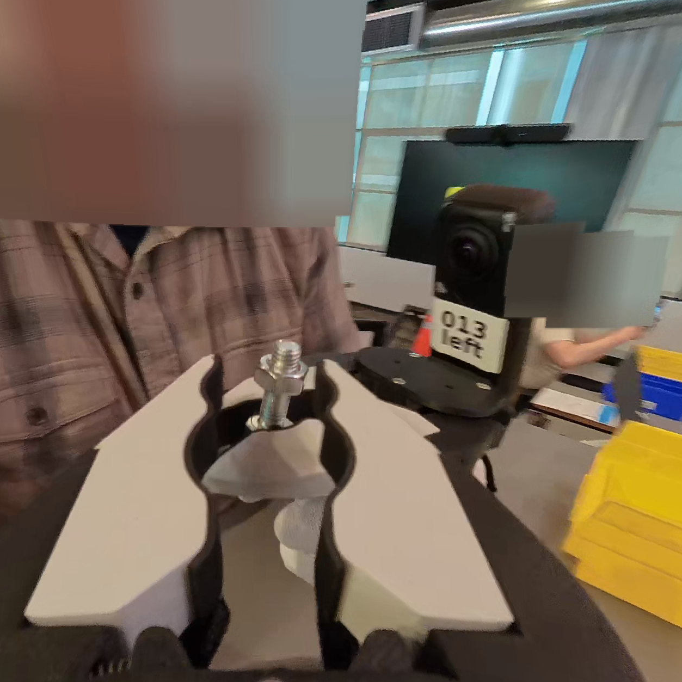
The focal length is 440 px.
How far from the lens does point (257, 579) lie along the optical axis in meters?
0.366

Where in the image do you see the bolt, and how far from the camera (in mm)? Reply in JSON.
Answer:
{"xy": [272, 412], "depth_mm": 148}

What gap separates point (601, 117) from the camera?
463.9cm

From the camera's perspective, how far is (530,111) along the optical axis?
198.62 inches

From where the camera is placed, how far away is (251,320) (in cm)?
39.7

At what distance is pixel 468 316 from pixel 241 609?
0.973ft

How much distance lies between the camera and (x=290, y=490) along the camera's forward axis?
0.445ft

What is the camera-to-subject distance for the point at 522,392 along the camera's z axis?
238.0 centimetres

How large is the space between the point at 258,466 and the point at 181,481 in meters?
0.057

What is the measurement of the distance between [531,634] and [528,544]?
17 mm

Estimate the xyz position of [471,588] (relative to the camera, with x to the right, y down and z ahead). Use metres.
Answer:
(0.019, 0.038, 0.066)

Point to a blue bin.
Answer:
(652, 395)

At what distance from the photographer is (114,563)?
6.0cm

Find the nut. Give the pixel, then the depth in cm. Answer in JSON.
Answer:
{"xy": [282, 380], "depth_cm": 14.1}

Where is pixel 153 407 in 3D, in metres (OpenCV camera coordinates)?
(-0.046, 0.016, 0.099)

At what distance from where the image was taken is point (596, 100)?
463.8 centimetres
